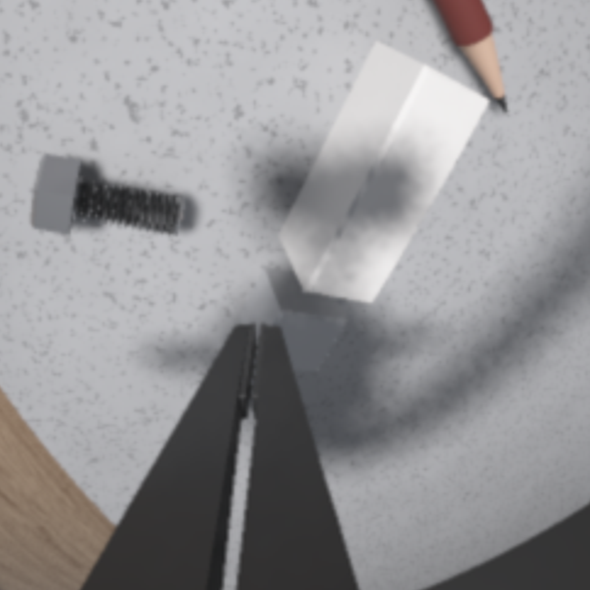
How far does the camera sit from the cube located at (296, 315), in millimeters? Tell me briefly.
The z-distance from the camera to the cube located at (296, 315) is 194 millimeters.
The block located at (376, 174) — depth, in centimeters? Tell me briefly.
The block located at (376, 174) has a depth from the camera of 15.2 centimeters.
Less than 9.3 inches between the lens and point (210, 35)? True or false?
True
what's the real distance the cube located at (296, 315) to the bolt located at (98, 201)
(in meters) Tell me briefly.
From the cube located at (296, 315) to the bolt located at (98, 201) it is 0.085 meters.
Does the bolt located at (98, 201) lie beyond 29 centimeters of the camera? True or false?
False
